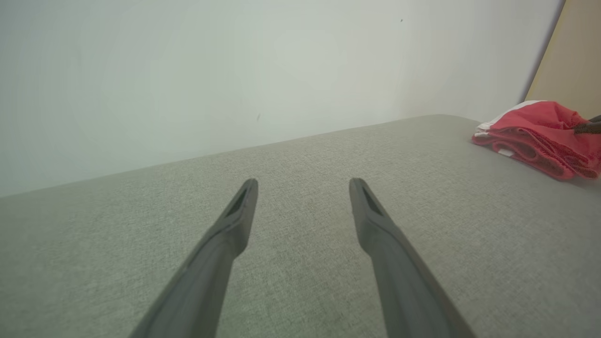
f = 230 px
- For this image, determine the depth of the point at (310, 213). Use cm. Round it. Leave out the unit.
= 20
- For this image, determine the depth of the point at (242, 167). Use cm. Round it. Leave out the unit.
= 28
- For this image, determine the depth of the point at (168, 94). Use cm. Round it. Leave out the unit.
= 41
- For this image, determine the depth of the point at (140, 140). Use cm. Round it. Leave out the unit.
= 42
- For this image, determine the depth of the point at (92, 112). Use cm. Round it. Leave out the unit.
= 37
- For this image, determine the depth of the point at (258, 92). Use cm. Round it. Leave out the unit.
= 49
